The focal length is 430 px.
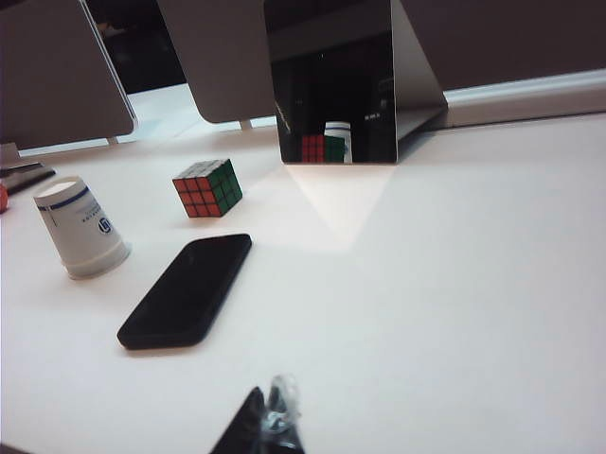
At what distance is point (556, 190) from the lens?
42.0cm

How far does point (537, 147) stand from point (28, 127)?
1.181 meters

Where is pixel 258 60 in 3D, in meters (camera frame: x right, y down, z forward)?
(-0.095, -0.311, 0.811)

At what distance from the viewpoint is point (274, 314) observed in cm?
36.2

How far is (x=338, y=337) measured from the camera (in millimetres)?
322

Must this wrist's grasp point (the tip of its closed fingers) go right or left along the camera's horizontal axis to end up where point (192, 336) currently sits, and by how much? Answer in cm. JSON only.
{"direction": "left", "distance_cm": 8.5}

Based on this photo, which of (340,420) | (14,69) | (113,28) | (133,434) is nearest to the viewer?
(340,420)

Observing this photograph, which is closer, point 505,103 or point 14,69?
point 505,103

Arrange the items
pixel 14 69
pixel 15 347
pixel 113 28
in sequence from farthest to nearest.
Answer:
1. pixel 113 28
2. pixel 14 69
3. pixel 15 347

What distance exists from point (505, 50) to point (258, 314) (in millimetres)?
569

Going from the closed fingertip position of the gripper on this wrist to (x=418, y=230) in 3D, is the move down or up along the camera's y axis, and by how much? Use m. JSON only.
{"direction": "up", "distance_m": 0.033}

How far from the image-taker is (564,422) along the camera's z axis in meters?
0.228

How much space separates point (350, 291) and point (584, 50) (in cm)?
54.4

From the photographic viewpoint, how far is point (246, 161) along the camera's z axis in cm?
72.8

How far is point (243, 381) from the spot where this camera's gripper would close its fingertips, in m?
0.227

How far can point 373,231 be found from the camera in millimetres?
437

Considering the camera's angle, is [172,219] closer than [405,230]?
No

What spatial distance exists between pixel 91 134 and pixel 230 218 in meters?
0.714

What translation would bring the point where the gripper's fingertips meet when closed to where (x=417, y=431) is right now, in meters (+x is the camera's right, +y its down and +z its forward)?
(0.070, 0.079, 0.148)

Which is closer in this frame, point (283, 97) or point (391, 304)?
point (391, 304)

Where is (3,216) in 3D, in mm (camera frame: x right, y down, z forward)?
(-559, -17, 791)

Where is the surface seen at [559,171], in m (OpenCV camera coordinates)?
(0.261, -0.056, 0.451)

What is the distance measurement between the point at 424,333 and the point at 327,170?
34.5 cm

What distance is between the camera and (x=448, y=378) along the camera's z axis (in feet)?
0.880

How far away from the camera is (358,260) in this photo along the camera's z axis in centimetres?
40.1

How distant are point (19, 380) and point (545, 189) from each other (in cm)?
51.3

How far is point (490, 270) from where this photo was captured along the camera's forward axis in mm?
344
